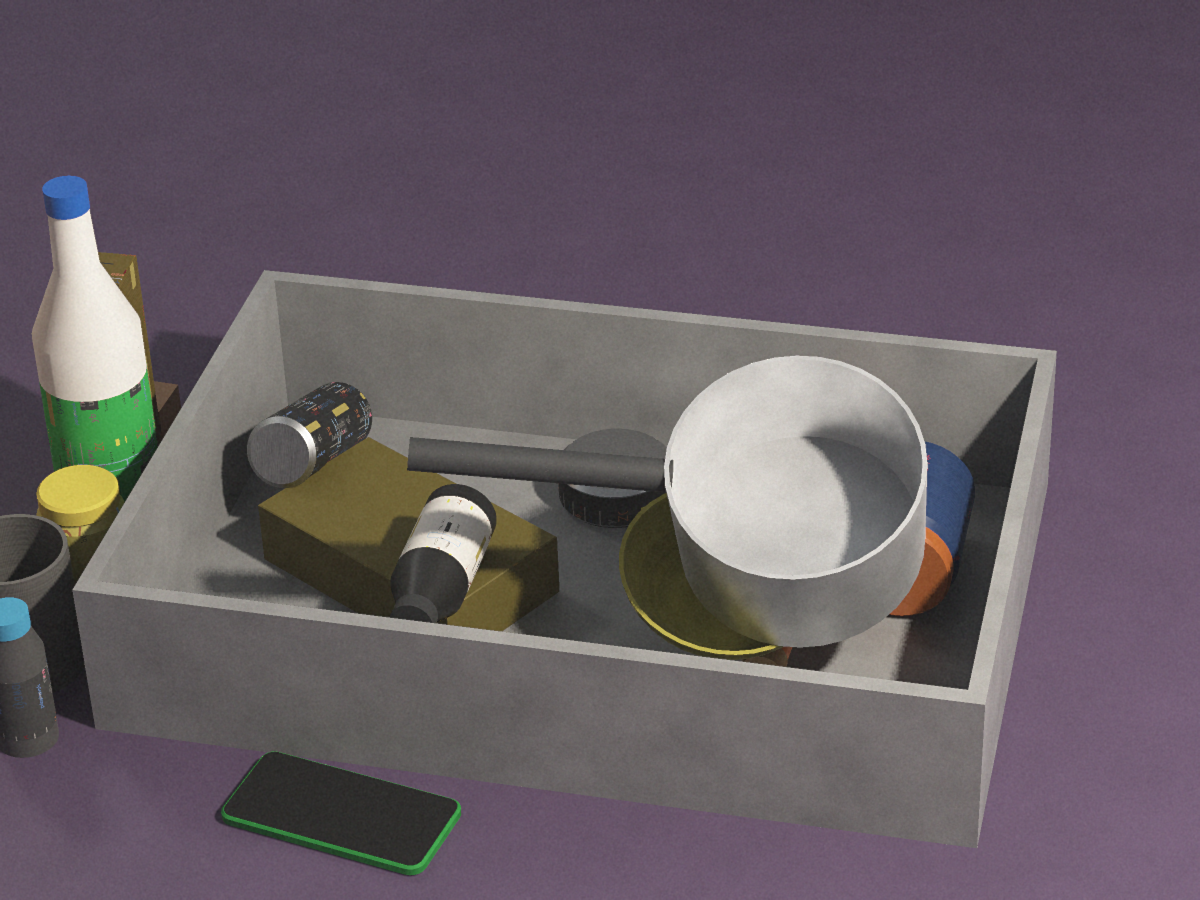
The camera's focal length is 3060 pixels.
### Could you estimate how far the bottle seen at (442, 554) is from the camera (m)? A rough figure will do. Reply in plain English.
The bottle seen at (442, 554) sits about 2.1 meters away.

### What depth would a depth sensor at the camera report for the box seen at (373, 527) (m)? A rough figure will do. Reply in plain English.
About 2.2 meters from the camera.

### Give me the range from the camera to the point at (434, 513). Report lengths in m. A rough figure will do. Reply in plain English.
Around 2.1 meters.

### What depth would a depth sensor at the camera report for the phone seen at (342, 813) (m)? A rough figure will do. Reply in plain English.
Roughly 2.0 meters from the viewpoint.

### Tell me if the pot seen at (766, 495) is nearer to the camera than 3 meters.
Yes

